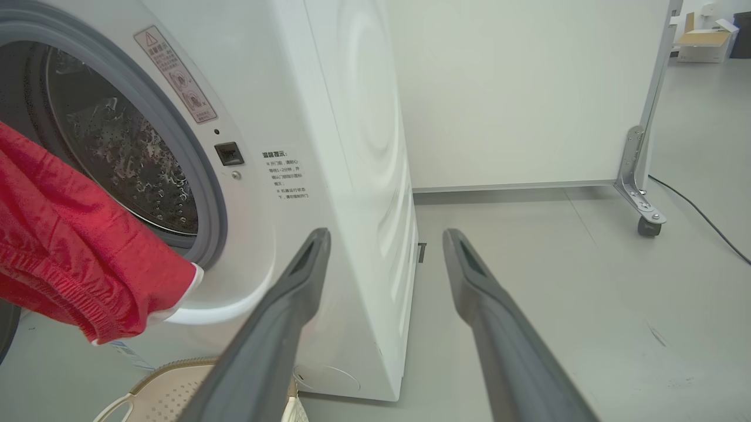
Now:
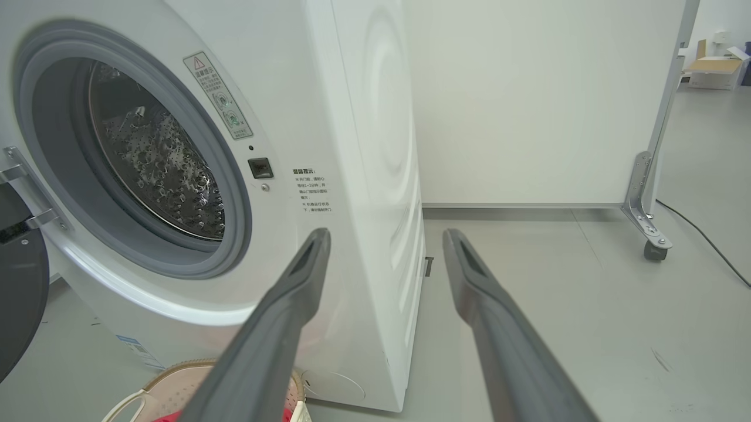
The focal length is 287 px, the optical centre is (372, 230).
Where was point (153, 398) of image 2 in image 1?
[142, 401]
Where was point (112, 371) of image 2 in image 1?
[103, 374]
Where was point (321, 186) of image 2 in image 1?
[295, 170]
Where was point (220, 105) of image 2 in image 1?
[178, 85]
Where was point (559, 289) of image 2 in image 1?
[554, 269]
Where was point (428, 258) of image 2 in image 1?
[421, 244]
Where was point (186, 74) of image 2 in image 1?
[139, 52]
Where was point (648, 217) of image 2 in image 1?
[641, 192]
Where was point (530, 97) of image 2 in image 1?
[519, 73]
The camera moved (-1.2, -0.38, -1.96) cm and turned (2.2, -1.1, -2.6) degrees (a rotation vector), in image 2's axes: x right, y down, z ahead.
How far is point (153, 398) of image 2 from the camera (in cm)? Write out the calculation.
Same point in image 1: (142, 401)
Lens distortion: too large to triangulate
Depth ≈ 47.8 cm
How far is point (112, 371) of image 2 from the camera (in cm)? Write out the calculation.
Same point in image 1: (103, 374)
Lens distortion: too large to triangulate
Depth ≈ 68.7 cm
